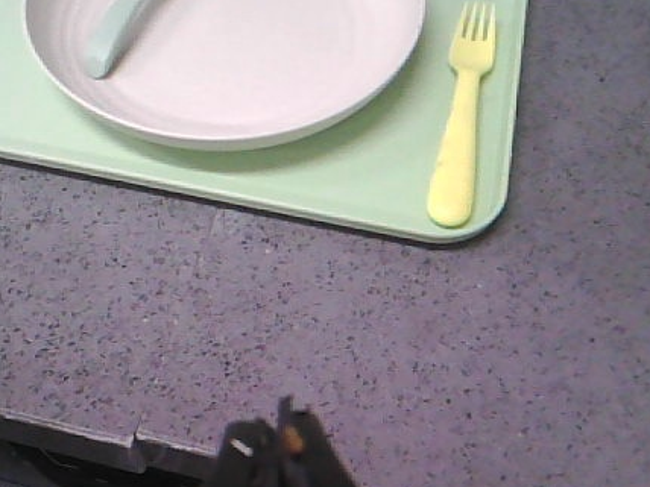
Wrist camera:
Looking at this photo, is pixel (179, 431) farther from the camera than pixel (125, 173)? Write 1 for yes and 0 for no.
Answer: 0
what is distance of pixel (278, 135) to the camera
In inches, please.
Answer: About 14.5in from the camera.
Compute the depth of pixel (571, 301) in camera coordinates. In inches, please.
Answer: The depth is 14.1in.
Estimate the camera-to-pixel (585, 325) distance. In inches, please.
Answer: Depth: 13.8in.
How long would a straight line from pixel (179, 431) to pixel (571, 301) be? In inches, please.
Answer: About 7.4in apart.
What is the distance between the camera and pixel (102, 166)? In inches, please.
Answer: I'd say 14.9in.
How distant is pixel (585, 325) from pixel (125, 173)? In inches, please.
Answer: Around 9.0in, point to point.
